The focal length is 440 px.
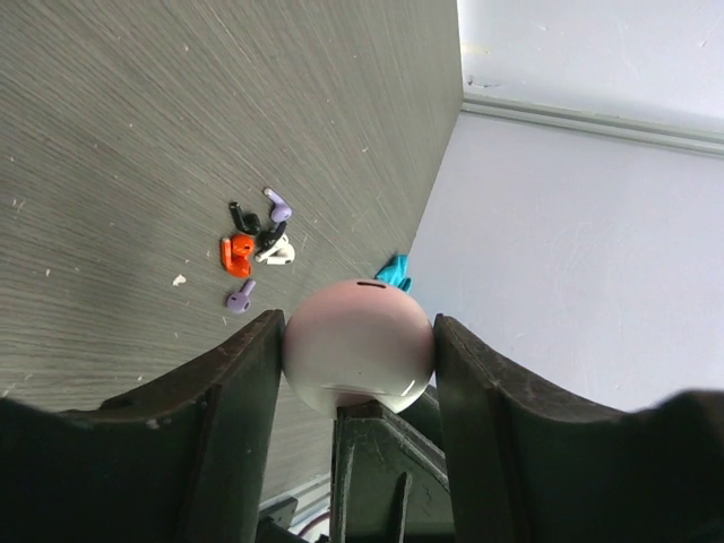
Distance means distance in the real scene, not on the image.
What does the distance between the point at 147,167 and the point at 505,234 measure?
682 mm

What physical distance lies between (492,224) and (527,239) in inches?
2.64

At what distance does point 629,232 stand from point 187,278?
0.738 metres

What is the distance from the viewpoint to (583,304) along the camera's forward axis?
73.7 centimetres

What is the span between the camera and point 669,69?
0.658 m

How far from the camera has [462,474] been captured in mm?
106

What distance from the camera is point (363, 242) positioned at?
55.7cm

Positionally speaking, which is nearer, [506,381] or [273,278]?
[506,381]

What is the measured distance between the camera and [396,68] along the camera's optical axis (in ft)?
1.624

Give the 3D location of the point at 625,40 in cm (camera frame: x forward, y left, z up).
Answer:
(63.5, -38.1, 33.7)

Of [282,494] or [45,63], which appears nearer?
[45,63]

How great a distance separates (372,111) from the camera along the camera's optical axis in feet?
1.539

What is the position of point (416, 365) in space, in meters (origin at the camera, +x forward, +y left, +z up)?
(0.134, -0.017, -0.028)

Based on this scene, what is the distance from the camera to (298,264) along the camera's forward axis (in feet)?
1.350

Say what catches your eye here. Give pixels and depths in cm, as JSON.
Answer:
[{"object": "earbuds", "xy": [264, 241], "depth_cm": 33.8}, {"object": "table", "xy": [113, 103], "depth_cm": 20.1}, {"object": "round pale charging case", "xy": [359, 368], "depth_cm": 13.3}]

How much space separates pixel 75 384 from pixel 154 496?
202 millimetres

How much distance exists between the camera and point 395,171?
1.936 feet

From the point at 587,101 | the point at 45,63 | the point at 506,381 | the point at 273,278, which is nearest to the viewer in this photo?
the point at 506,381
